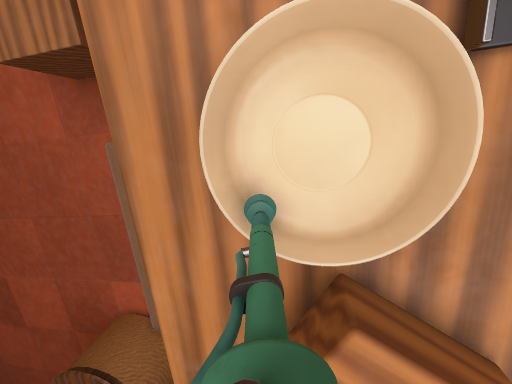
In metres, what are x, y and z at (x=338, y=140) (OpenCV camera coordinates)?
(0.086, -0.054, 0.238)

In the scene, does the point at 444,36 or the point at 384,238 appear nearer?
the point at 444,36

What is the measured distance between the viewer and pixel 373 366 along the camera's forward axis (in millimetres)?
207

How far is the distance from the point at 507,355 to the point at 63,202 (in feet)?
6.563

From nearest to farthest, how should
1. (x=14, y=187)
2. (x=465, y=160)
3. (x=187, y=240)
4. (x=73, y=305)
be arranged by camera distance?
(x=465, y=160)
(x=187, y=240)
(x=14, y=187)
(x=73, y=305)

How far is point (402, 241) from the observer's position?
0.683 feet

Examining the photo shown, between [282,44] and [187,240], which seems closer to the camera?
[282,44]

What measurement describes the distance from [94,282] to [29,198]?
721mm

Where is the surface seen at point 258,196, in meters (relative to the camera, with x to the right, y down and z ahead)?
(0.002, 0.004, 0.225)

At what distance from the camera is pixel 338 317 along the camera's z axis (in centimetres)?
23.4

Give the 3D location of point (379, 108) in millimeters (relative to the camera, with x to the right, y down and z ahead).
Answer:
(118, -80, 219)

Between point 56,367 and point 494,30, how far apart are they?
10.508ft

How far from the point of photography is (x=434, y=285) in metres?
0.268

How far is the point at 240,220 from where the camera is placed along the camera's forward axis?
0.784 feet

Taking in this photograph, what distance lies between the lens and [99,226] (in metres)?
1.506

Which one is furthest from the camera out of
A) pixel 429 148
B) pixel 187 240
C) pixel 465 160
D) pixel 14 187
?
pixel 14 187

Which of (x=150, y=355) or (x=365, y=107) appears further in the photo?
(x=150, y=355)

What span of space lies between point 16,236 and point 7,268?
0.357 meters

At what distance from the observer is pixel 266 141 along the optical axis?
0.250 metres

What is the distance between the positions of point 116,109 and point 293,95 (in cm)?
21.7

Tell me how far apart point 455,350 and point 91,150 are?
66.24 inches

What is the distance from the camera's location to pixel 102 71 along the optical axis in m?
0.274

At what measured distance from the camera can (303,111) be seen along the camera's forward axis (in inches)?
9.33
